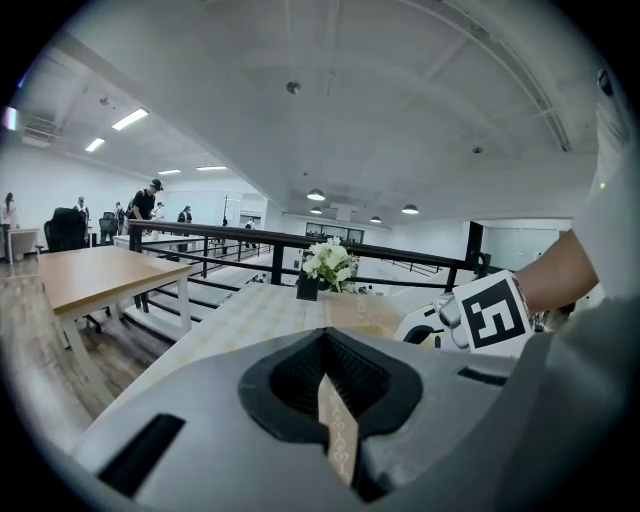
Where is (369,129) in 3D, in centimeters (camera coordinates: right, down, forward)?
(99.1, -258.3, 254.2)

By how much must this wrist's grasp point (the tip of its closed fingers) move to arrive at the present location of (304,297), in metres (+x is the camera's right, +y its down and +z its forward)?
(-0.079, 0.129, 0.496)

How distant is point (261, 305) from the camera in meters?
0.501

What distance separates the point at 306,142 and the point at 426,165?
3.127m

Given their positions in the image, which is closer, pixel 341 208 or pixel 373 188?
pixel 373 188

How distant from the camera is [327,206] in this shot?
6.377 m

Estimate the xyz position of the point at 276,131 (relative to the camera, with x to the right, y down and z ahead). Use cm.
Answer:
(-100.3, -270.6, 273.4)

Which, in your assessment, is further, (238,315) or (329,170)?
(329,170)

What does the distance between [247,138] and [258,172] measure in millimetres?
1031

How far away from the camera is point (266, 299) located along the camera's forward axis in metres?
0.555

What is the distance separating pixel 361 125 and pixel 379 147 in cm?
78.3

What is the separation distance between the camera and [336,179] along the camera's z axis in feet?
15.591

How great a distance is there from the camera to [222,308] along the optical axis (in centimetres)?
42.3

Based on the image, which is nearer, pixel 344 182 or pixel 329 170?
pixel 329 170

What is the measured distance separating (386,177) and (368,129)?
190.0cm

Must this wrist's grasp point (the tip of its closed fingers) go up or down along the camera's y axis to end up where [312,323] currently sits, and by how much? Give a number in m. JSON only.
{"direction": "down", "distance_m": 0.167}

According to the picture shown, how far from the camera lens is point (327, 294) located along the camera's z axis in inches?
27.94

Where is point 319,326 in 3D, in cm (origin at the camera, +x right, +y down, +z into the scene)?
(-0.7, 22.4, 43.4)

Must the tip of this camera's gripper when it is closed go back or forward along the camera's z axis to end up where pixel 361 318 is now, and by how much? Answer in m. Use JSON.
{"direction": "forward", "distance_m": 0.402}

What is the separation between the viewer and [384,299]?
0.727 meters

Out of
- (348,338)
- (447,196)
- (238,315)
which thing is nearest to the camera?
(348,338)

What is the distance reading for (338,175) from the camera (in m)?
4.491

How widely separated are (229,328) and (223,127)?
2.787 metres

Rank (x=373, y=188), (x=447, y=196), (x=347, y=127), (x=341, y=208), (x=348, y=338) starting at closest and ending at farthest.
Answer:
1. (x=348, y=338)
2. (x=347, y=127)
3. (x=447, y=196)
4. (x=373, y=188)
5. (x=341, y=208)

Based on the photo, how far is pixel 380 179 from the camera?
14.126 ft

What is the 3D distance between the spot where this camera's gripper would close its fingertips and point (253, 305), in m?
0.472

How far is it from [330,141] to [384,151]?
1329mm
